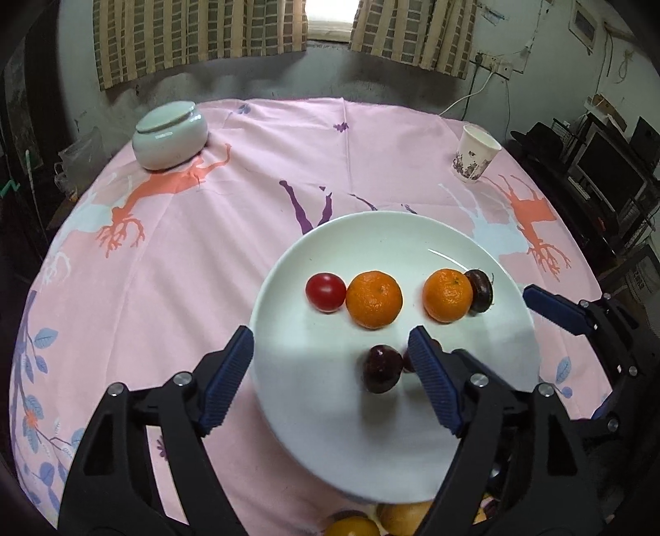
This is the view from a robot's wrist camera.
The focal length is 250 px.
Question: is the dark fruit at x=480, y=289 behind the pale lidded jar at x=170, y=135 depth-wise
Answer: No

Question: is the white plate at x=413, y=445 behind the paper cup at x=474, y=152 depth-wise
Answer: No

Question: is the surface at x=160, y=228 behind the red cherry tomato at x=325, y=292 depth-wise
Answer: Yes

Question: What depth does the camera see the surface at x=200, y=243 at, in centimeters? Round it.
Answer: Roughly 25 cm.

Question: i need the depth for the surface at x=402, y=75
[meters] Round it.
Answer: It's 0.80 m away.

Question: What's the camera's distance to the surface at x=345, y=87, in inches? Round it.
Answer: Maybe 34 in.

